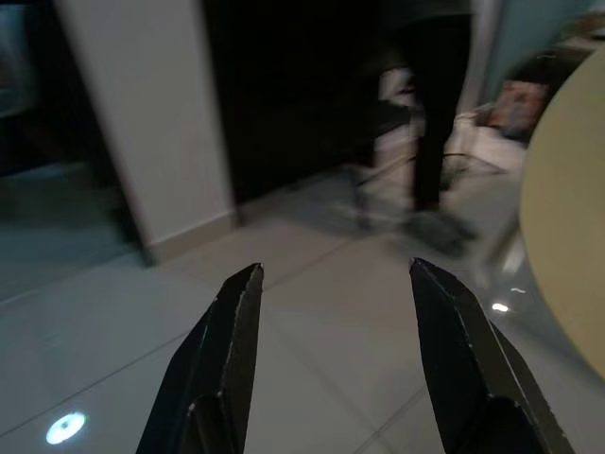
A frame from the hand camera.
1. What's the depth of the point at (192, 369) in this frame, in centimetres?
~6.9 cm
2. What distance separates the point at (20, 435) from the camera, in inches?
~33.3 in
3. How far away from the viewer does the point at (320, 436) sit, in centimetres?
~84.0 cm
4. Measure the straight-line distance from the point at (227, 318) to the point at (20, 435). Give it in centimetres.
~107.2 cm
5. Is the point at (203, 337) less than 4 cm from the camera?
Nope
